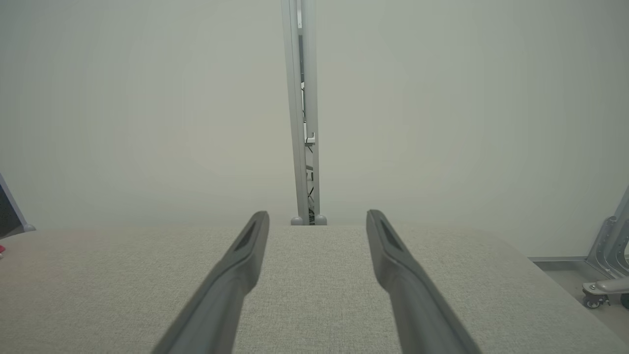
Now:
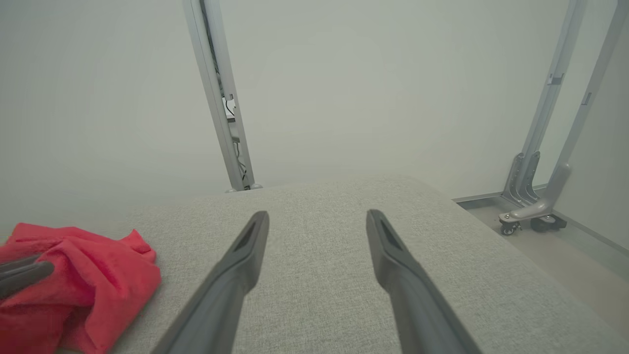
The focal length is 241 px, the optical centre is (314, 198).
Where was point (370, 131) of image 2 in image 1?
[442, 177]
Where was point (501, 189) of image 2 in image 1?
[585, 253]
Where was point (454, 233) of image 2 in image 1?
[551, 313]
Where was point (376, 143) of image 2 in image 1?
[447, 189]
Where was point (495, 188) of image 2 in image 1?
[578, 251]
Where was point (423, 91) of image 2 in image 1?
[505, 142]
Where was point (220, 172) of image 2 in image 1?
[290, 201]
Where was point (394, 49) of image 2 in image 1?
[477, 100]
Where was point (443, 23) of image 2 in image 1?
[532, 78]
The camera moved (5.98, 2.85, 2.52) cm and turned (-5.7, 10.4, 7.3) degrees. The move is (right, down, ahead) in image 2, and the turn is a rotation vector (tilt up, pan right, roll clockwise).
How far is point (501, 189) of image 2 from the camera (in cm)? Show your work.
Same point in image 1: (585, 253)
Lens distortion: too large to triangulate
Estimated depth ≈ 91.1 cm
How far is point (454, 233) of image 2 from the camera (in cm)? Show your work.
Same point in image 1: (551, 313)
Lens distortion: too large to triangulate
Estimated depth ≈ 29.9 cm
